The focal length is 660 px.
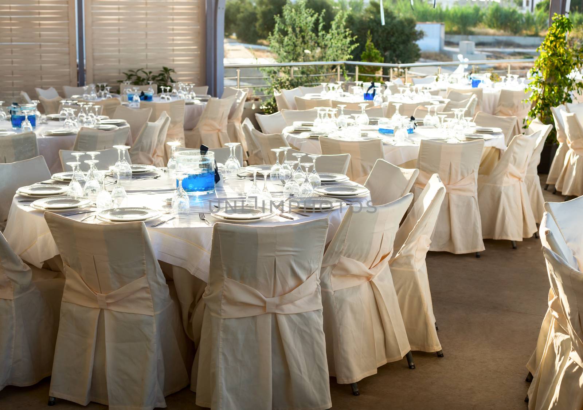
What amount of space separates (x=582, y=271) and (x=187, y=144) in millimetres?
6511

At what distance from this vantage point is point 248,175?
4.21 metres

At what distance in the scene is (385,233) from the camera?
3.19 metres

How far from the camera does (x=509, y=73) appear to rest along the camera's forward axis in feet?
35.9

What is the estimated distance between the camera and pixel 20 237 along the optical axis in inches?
131

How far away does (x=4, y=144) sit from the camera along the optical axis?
520 centimetres

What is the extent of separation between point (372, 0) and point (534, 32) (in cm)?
817

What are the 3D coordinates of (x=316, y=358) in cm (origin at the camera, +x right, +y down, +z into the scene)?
(11, 67, 288)

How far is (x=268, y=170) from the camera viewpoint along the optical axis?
4.21 m

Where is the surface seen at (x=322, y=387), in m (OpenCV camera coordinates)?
(0.13, 0.80, 2.89)

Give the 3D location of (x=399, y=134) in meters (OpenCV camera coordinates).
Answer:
(0.92, -0.60, 5.61)

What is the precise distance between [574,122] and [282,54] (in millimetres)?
13642

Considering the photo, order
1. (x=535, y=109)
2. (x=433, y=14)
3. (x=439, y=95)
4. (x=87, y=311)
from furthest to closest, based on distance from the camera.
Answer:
(x=433, y=14), (x=439, y=95), (x=535, y=109), (x=87, y=311)

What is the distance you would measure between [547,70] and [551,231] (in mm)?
5579

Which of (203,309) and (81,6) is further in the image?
(81,6)

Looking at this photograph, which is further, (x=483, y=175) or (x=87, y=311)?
(x=483, y=175)

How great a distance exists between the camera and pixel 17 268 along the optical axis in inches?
121

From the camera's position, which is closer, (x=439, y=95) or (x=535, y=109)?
(x=535, y=109)

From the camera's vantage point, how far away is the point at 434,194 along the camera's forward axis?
343cm

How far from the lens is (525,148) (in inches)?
218

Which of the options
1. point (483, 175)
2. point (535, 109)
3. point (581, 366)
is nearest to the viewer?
point (581, 366)

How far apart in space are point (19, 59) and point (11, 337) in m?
7.59

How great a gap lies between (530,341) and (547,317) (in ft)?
2.78
